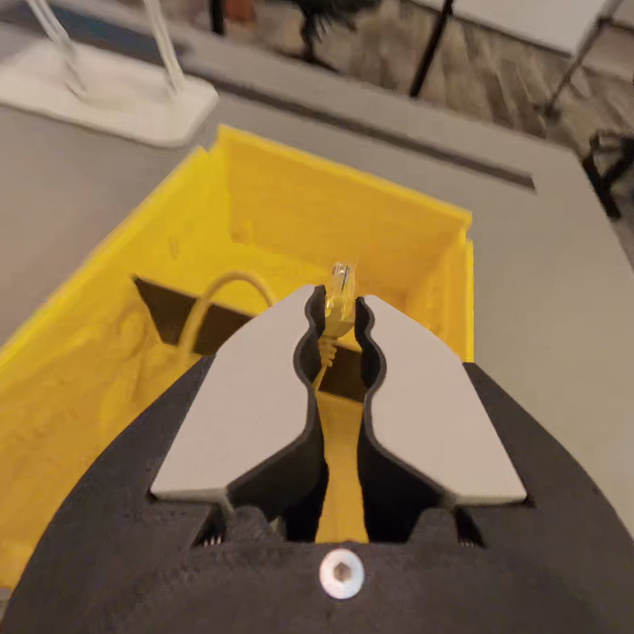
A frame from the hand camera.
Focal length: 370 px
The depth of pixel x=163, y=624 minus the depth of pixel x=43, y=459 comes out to -14.2 centimeters.
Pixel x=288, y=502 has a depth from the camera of 7.4 centimeters.
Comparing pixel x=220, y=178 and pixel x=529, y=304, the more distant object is pixel x=529, y=304.
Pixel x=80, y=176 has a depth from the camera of 38.6 centimeters.
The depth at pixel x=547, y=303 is 40.0 centimeters.
